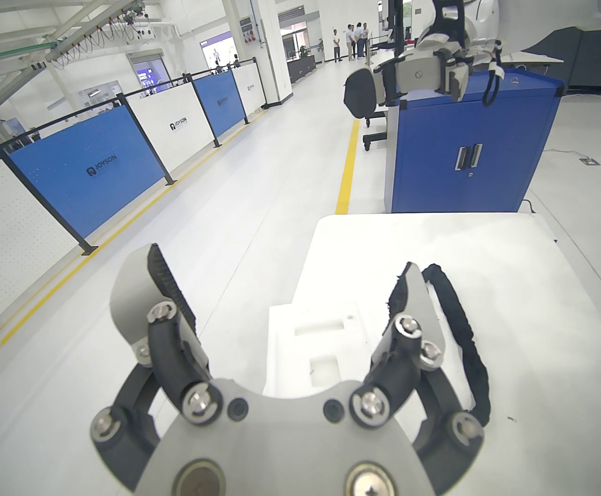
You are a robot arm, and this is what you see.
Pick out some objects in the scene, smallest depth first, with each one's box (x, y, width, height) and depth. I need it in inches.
black fabric strap: [389, 264, 102, 162], 13.4 in
blue metal cabinet: [385, 70, 178, 143], 39.5 in
blue barrier panel: [10, 106, 154, 131], 90.3 in
white barrier panel: [128, 83, 86, 88], 125.8 in
blue barrier panel: [193, 70, 52, 67], 159.0 in
white barrier panel: [233, 63, 33, 53], 187.1 in

